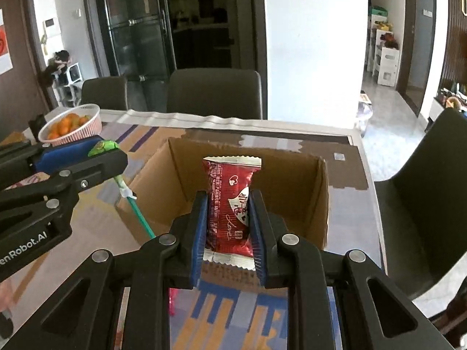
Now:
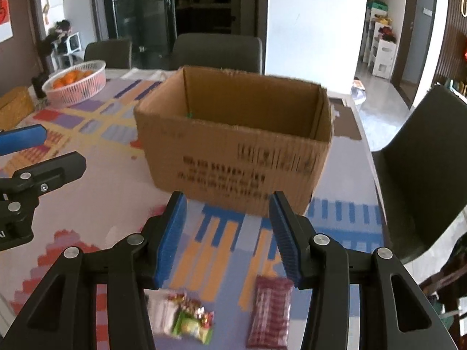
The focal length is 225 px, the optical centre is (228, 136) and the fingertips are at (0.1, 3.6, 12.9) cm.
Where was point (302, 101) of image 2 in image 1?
[299, 176]
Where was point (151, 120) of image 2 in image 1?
[142, 201]
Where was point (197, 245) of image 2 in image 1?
[193, 321]
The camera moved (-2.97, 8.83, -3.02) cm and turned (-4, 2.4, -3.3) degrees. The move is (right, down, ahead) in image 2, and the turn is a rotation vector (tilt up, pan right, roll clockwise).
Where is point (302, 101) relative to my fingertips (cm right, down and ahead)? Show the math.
Match in image 1: (299, 176)
Lens distortion: small
Without the rotation = (299, 176) rotated by (4, -2.4, 3.3) degrees = (286, 163)
Parallax in y = 163 - 101 = 62 px
Pixels from centre = 163 - 136 = 27 px
Depth = (focal length * move down - pixels from centre * move ahead) / parallax = (225 * 8.83 - 27 * (-3.02)) / 62 = (1986.75 - (-81.54)) / 62 = 2068.29 / 62 = 33.4 cm
Right of the camera: about 11.6 cm
Down from the camera: about -5.5 cm
From the fingertips = (right, down, depth) - fingertips = (11.6, -5.5, 33.4) - (0.1, 3.6, 12.9) = (11.5, -9.1, 20.5) cm
Between the fingers? no
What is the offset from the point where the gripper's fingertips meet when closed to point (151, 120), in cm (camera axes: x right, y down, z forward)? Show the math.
Match in image 1: (142, 201)
Lens distortion: too large to triangulate
Depth: about 25.2 cm
Right of the camera: about -8.9 cm
Down from the camera: about -1.9 cm
From the fingertips = (right, down, depth) - fingertips = (-8.9, -1.9, 25.2) - (0.1, 3.6, 12.9) = (-9.0, -5.5, 12.3) cm
Between the fingers? no
